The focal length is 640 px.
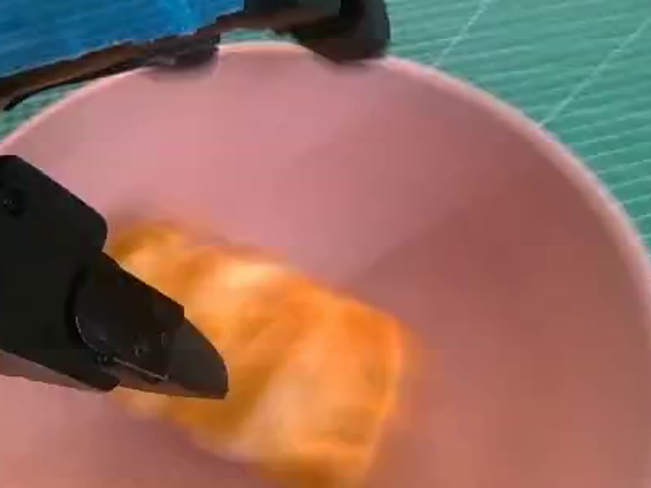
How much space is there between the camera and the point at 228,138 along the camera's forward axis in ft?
0.772

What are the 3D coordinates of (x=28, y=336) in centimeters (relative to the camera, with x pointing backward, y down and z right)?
(-8.2, 1.2, -4.0)

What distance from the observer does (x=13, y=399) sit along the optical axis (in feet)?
0.586

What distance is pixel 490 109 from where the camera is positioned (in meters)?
0.207

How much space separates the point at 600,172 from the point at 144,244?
23.0 cm

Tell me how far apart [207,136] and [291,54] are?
4.4cm

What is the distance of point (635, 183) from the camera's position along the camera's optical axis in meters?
0.324

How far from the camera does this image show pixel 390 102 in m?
0.222

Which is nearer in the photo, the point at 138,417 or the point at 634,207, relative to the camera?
the point at 138,417

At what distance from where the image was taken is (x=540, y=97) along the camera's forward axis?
1.181ft

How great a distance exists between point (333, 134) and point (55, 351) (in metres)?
0.164

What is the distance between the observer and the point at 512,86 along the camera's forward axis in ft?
1.201

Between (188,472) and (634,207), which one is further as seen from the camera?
(634,207)

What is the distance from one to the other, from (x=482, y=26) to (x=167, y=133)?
0.836ft

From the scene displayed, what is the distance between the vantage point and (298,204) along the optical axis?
25.0 centimetres

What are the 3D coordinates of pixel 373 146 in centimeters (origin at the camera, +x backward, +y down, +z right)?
(-23.3, -3.6, 1.7)

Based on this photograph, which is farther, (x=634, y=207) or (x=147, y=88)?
(x=634, y=207)

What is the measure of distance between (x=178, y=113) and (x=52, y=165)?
0.161ft

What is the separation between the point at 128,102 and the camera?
0.209m

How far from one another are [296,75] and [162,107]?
0.049 metres

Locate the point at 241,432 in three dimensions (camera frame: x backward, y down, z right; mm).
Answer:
(-199, 58, -26)
